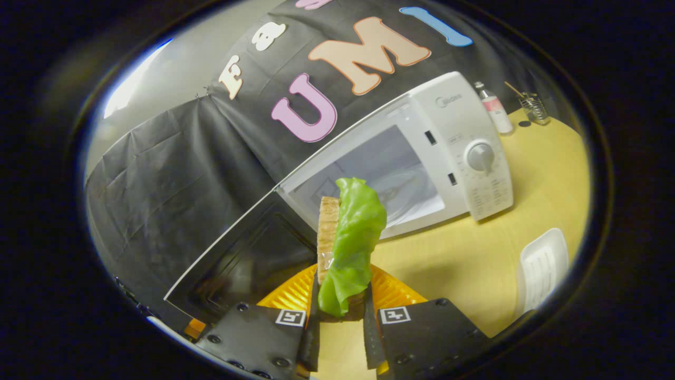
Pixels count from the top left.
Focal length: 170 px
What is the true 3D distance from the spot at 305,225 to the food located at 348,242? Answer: 30.7 cm
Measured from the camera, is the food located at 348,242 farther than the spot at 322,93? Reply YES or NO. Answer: NO
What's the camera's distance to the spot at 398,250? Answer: 30.4 cm
